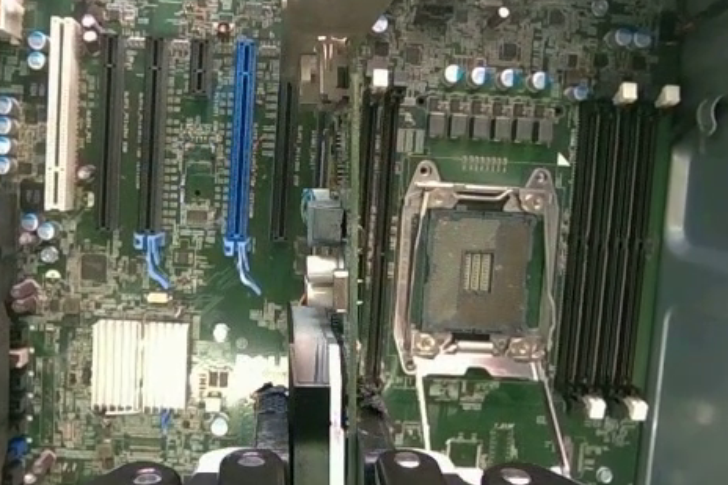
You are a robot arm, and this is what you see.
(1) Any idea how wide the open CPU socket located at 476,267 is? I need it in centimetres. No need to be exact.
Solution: roughly 8 centimetres
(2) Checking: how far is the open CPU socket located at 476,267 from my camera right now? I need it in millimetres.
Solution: roughly 297 millimetres
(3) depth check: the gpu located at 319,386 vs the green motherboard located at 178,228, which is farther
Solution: the green motherboard
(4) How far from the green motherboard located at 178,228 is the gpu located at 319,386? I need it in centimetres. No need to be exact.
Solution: roughly 18 centimetres
